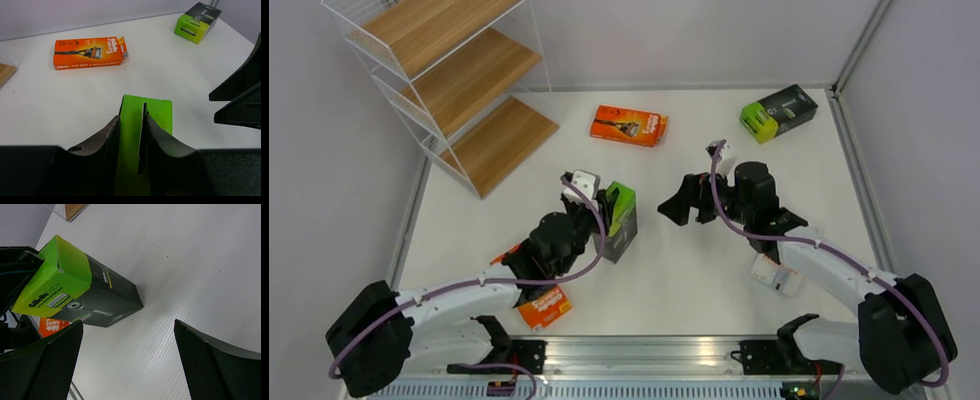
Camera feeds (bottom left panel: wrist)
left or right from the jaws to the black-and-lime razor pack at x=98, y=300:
Left
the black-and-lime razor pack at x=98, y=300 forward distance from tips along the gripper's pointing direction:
7.1 cm
